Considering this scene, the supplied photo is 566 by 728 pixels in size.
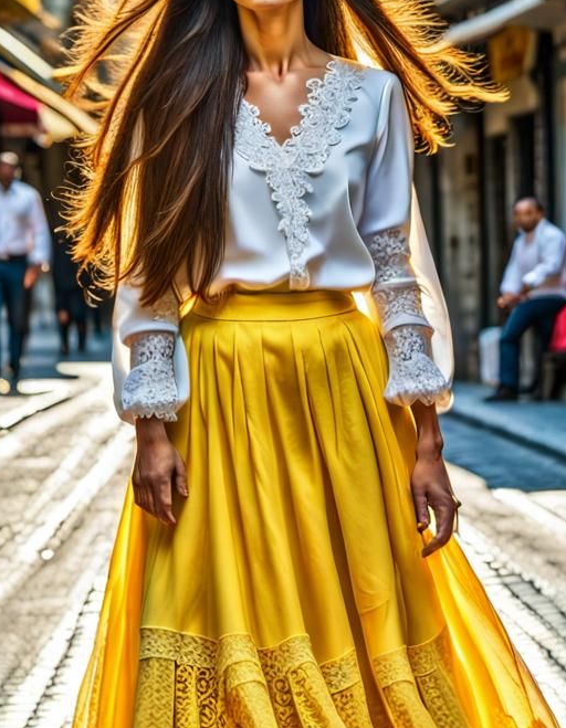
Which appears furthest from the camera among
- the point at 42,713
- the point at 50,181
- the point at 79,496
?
the point at 50,181

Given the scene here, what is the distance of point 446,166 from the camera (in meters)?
30.8

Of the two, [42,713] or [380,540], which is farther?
[42,713]

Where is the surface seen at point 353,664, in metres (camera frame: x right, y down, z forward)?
(0.12, 0.53, 3.74)

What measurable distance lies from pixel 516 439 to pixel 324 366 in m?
11.9

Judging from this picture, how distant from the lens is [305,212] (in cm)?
384

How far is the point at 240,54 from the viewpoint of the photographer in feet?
13.1

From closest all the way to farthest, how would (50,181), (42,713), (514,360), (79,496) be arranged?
(42,713) < (79,496) < (514,360) < (50,181)

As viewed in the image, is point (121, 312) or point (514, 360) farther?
point (514, 360)

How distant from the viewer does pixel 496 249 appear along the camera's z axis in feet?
92.5

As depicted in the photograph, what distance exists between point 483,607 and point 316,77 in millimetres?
1026

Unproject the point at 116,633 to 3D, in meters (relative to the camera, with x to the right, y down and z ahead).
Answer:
(-0.30, 0.49, 3.84)

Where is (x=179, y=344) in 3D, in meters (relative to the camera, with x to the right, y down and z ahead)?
(-0.19, -0.04, 3.89)

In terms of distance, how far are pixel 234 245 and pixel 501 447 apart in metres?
11.4

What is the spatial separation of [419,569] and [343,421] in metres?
0.30

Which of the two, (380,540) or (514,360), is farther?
(514,360)

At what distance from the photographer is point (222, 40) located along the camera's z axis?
3.97 m

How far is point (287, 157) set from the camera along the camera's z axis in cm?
387

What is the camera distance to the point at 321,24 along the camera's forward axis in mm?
4152

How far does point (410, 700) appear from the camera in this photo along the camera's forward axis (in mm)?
3711

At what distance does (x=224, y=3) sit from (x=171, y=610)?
3.76 feet

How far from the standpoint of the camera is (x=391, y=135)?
3955 mm

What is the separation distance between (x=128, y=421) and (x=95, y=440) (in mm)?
11369
